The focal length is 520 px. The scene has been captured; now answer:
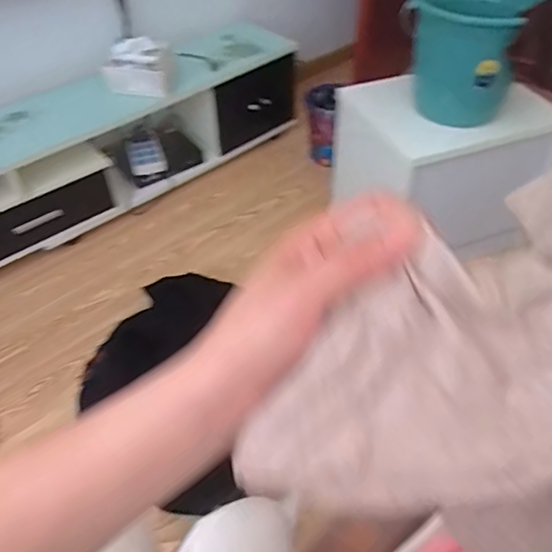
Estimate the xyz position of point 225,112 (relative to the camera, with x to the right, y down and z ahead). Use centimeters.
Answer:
(-18.6, -59.9, 188.8)

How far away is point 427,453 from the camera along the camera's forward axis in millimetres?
212

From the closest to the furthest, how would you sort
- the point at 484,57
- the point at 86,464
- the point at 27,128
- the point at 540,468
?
the point at 540,468, the point at 86,464, the point at 484,57, the point at 27,128

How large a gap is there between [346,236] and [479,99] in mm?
1183

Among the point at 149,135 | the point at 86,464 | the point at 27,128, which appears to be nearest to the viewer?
the point at 86,464

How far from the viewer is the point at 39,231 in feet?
4.902

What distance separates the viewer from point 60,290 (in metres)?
1.517

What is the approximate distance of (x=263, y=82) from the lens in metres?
1.930

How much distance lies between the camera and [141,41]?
1.583 m

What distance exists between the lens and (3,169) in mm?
1327

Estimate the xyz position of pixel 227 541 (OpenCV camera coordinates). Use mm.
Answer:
(-52, 285, 582)

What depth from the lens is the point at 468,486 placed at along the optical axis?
200 mm

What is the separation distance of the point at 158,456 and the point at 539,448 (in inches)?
6.73

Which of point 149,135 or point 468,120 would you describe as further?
point 149,135

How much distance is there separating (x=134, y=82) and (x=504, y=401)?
5.157 ft

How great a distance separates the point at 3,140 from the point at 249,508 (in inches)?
48.19

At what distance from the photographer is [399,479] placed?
0.216 metres

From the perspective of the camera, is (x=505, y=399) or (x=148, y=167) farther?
(x=148, y=167)

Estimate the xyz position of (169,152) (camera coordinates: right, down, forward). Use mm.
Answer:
(-380, -445, 1858)

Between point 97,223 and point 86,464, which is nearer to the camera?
point 86,464

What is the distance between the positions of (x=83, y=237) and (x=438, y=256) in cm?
155.2

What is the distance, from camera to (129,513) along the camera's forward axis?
278 millimetres

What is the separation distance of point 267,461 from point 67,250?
1.496 meters
